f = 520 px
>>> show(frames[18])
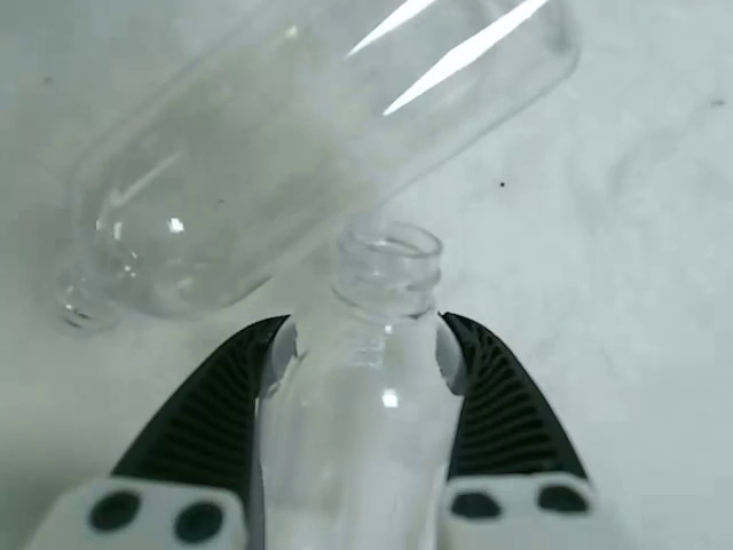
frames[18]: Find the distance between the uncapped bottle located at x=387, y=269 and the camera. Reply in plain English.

The camera depth at the uncapped bottle located at x=387, y=269 is 136 millimeters.

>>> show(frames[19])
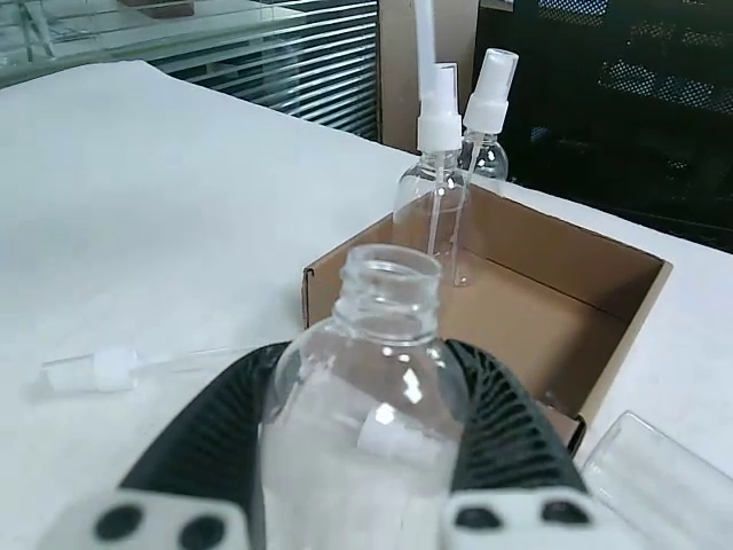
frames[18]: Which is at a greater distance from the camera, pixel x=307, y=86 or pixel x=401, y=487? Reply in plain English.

When pixel x=307, y=86 and pixel x=401, y=487 are compared by camera distance, the farther is pixel x=401, y=487.

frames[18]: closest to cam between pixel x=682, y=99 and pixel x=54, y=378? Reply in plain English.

The nearer to the camera, of pixel x=682, y=99 and pixel x=54, y=378, is pixel x=682, y=99.

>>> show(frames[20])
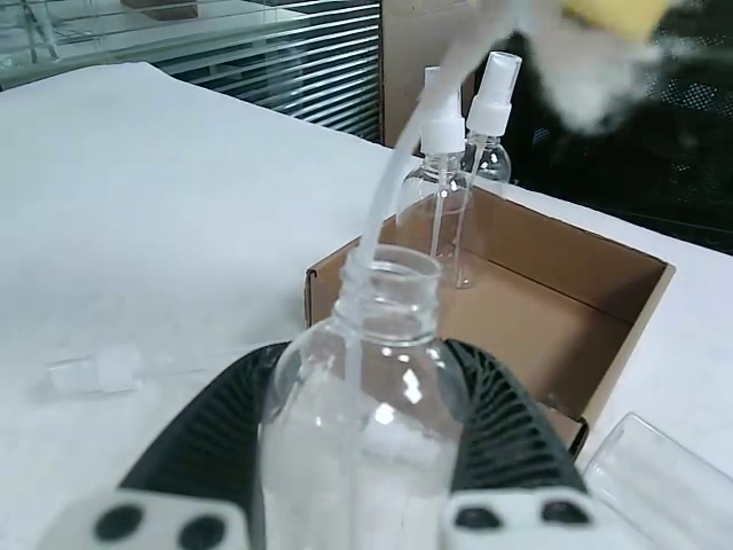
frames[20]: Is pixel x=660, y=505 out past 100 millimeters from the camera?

Yes.

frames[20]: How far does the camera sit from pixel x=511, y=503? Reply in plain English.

Seen from the camera, pixel x=511, y=503 lies at a depth of 75 millimeters.

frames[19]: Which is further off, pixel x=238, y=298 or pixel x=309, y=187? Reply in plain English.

Of the pair pixel x=238, y=298 and pixel x=309, y=187, the one farther out is pixel x=309, y=187.

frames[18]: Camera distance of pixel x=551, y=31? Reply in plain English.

Pixel x=551, y=31 has a depth from the camera of 118 millimeters.

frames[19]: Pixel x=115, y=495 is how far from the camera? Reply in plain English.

The photo places pixel x=115, y=495 at a depth of 74 millimeters.

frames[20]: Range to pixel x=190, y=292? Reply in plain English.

Pixel x=190, y=292 is at a depth of 351 millimeters.

